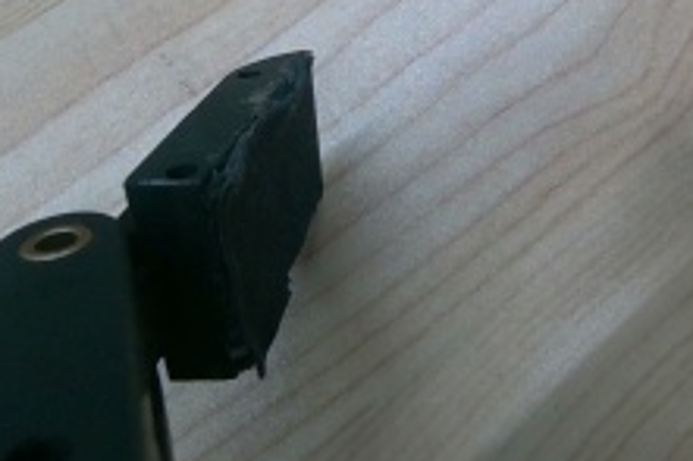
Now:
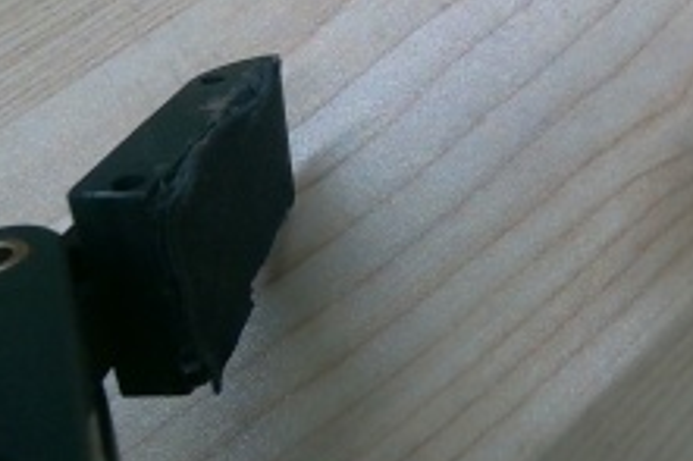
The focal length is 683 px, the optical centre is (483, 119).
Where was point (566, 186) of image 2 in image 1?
[477, 135]
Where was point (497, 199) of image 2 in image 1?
[410, 146]
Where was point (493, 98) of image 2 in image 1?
[414, 52]
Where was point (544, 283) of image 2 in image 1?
[449, 225]
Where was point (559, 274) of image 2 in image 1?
[465, 217]
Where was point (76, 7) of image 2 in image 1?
out of view
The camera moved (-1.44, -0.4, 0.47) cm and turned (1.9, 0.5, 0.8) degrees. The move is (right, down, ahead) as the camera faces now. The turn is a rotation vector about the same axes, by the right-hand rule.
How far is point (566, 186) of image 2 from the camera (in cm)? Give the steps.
Same point in image 1: (477, 135)
Lens distortion: small
Corrected for the turn = (477, 135) rotated by (-1.9, -0.5, -0.8) degrees = (471, 158)
Parallax in x = 471 - 566 = -95 px
Pixels from centre = 471 - 483 = -12 px
Depth = (focal length * move right - pixels from centre * move ahead) / parallax = (683 * (-1.44) - (-12) * 0.47) / (-95) = (-983.52 - (-5.64)) / (-95) = -977.88 / (-95) = 10.3 cm
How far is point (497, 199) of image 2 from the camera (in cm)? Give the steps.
Same point in image 1: (410, 146)
Lens distortion: small
Corrected for the turn = (410, 146) rotated by (-1.9, -0.5, -0.8) degrees = (404, 170)
Parallax in x = 404 - 497 = -93 px
Pixels from centre = 404 - 483 = -79 px
Depth = (focal length * move right - pixels from centre * move ahead) / parallax = (683 * (-1.44) - (-79) * 0.47) / (-93) = (-983.52 - (-37.13)) / (-93) = -946.39 / (-93) = 10.2 cm
